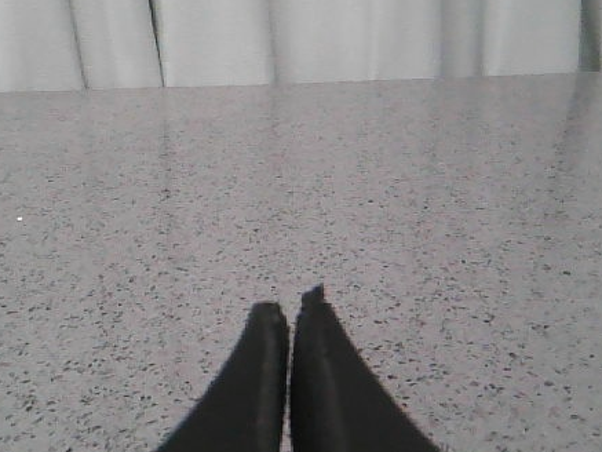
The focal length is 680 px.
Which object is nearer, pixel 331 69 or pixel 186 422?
pixel 186 422

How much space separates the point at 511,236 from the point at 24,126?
386mm

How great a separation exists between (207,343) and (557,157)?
285 millimetres

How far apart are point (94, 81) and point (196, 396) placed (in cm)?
45.2

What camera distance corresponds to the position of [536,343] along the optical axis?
27.9 centimetres

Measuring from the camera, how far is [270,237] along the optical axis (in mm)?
363

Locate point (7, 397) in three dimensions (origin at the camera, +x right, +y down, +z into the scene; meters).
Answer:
(-0.108, 0.063, 0.259)

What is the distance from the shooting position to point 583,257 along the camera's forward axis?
338mm

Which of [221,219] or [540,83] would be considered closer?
[221,219]

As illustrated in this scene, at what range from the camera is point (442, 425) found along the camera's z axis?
0.790 ft

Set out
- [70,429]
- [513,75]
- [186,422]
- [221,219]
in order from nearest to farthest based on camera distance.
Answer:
[186,422] → [70,429] → [221,219] → [513,75]

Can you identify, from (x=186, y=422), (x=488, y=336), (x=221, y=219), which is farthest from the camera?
(x=221, y=219)

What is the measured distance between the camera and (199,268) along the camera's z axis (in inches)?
13.25

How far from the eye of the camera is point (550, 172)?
0.431 meters

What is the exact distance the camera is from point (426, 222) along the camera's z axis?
375 millimetres

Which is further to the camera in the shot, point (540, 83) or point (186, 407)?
point (540, 83)

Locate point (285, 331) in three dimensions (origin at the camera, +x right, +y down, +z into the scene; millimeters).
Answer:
(-2, 16, 104)

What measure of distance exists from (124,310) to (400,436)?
24.5 cm

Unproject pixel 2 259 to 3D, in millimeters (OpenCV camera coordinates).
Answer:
(-153, 17, 350)

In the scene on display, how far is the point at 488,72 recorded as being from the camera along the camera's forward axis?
2.125 ft

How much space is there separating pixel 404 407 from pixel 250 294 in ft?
0.313

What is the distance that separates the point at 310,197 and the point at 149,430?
194 millimetres

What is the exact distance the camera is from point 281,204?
1.310 ft
